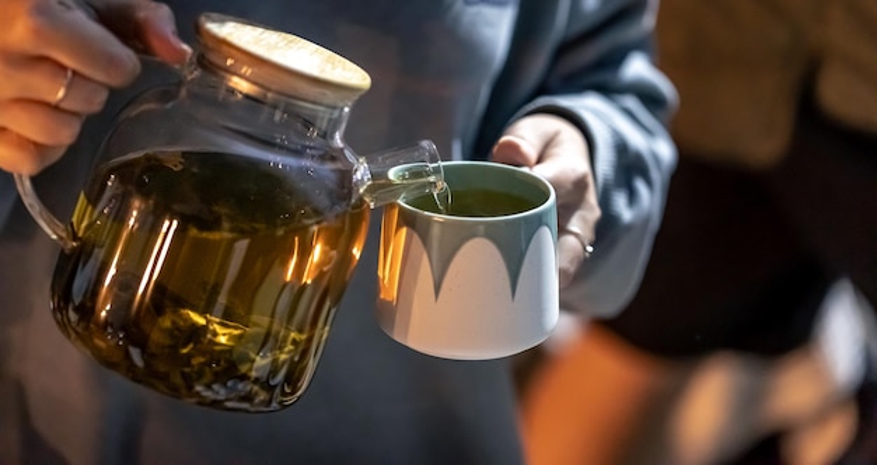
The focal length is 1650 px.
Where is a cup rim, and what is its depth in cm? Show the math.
Pixel: (498, 217)
Opposite edges: (395, 203), (554, 188)
Size in the image = sqrt((554 - 395)^2 + (203 - 188)^2) = 160 px
Actual size ≈ 7.9 cm
Depth = focal length * actual size / size in the image = 1650 * 7.9 / 160 = 81.5 cm
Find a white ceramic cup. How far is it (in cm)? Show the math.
Pixel: (471, 269)
Opposite edges: (405, 345), (547, 182)
Size in the image = sqrt((547 - 405)^2 + (345 - 182)^2) = 216 px
Actual size ≈ 10.6 cm
Depth = focal length * actual size / size in the image = 1650 * 10.6 / 216 = 81.0 cm
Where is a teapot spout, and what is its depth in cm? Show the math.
Pixel: (401, 174)
Opposite edges: (359, 184), (440, 164)
Size in the image = sqrt((440 - 359)^2 + (184 - 164)^2) = 83 px
Actual size ≈ 4.1 cm
Depth = focal length * actual size / size in the image = 1650 * 4.1 / 83 = 81.5 cm
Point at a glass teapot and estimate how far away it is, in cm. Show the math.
Pixel: (226, 223)
Opposite edges: (133, 378), (327, 51)
Size in the image = sqrt((327 - 133)^2 + (378 - 51)^2) = 380 px
Actual size ≈ 18.5 cm
Depth = focal length * actual size / size in the image = 1650 * 18.5 / 380 = 80.3 cm
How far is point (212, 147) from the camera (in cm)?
81.3
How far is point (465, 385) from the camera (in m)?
1.060
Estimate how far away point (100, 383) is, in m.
0.957
